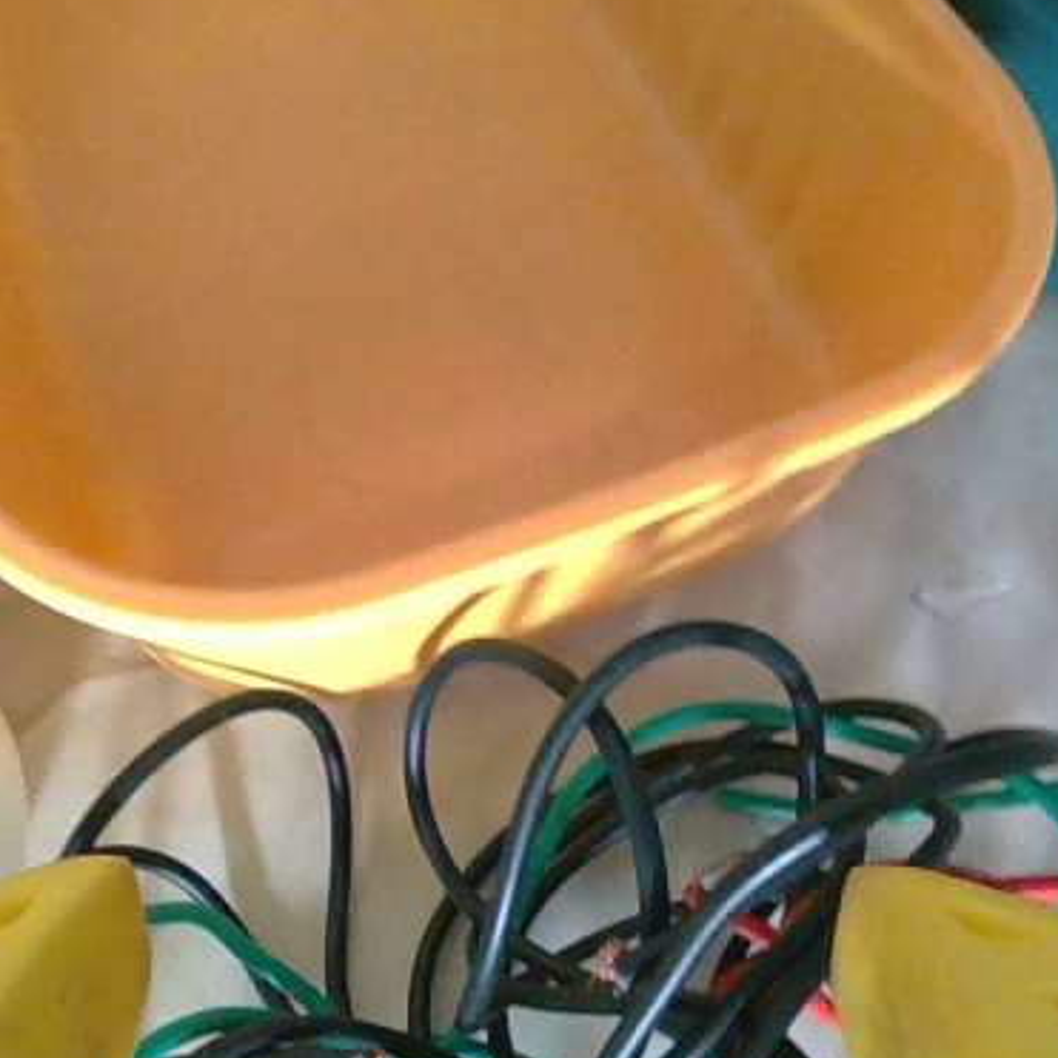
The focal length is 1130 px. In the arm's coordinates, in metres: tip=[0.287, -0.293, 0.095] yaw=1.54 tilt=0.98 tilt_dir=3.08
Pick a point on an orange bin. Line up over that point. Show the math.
Orange bin: at (400, 232)
Where the gripper would land: (466, 995)
Error right in the image ≈ -0.015 m
Error up in the image ≈ 0.149 m
Image right, in the arm's axes = (cos(yaw), sin(yaw)) = (cos(1.54), sin(1.54)) = (0.031, 1.000)
Image up, in the arm's axes = (-sin(yaw), cos(yaw)) = (-1.000, 0.031)
Move = error right × image right + error up × image up = -0.015 × (0.031, 1.000) + 0.149 × (-1.000, 0.031) = (-0.149, -0.010) m
Goal = tip + move = (0.287, -0.293) + (-0.149, -0.010) = (0.138, -0.303) m
Distance to move = √((-0.149)² + (-0.010)²) = 0.149 m
Already lined up (within 0.02 m)? 0.149 ≥ 0.02, so no
